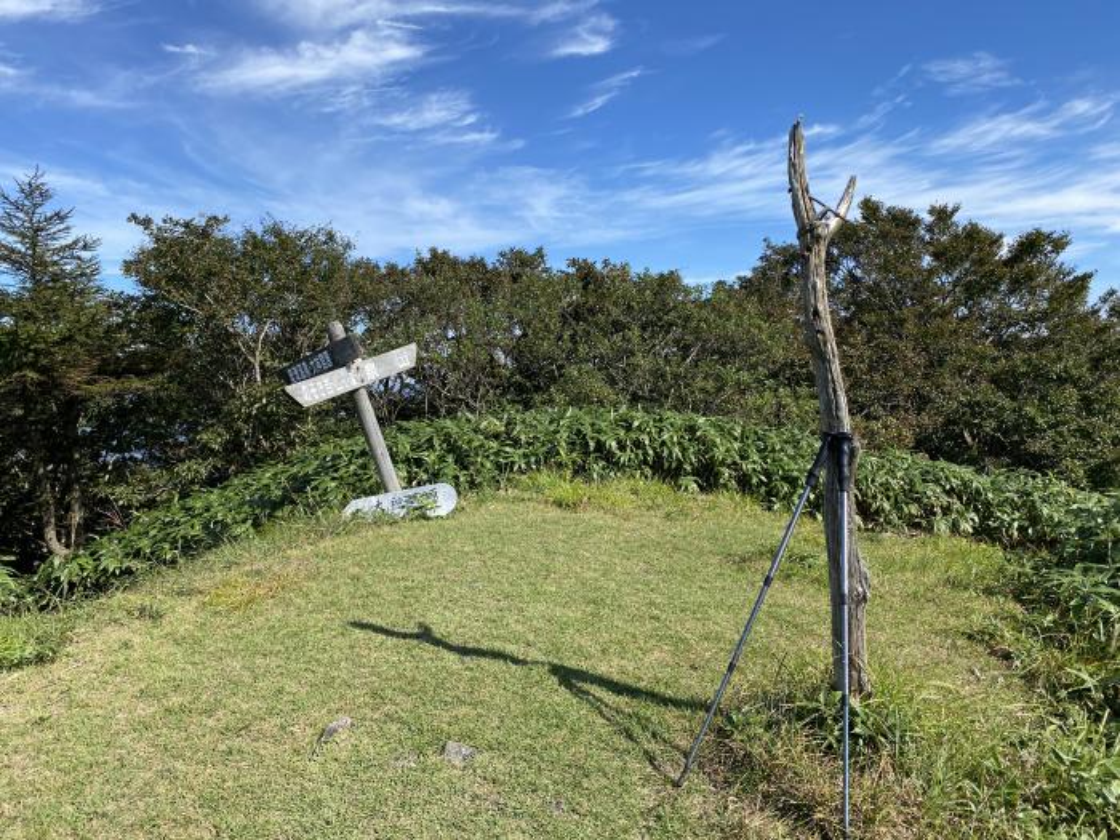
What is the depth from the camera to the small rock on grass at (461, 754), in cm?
299.7
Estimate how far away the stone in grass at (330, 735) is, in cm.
319.6
